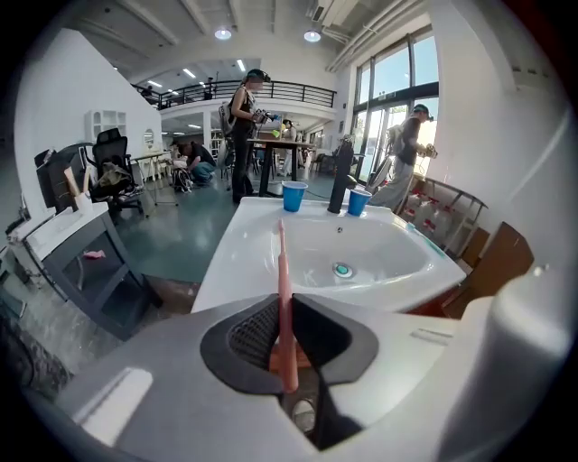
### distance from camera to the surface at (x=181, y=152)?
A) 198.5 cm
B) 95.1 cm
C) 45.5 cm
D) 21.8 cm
A) 198.5 cm

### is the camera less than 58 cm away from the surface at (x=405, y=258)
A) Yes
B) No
A) Yes

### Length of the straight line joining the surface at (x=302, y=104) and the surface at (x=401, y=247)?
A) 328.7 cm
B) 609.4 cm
B) 609.4 cm

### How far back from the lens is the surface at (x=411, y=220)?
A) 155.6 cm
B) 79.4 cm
A) 155.6 cm

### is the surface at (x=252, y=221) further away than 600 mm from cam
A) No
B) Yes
A) No

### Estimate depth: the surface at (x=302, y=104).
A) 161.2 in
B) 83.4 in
A) 161.2 in

